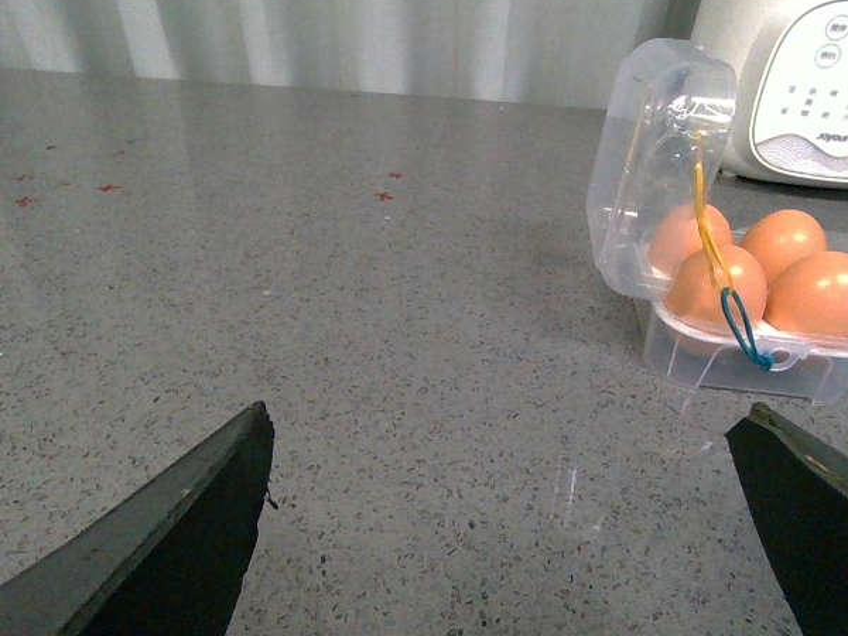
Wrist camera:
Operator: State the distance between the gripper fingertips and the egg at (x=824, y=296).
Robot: The fingertips are 195 millimeters from the egg at (x=824, y=296).
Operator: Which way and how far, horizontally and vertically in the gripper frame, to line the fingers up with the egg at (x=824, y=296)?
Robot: To center the egg at (x=824, y=296) on the tool axis, the gripper moves 145 millimeters to the right and 42 millimeters down.
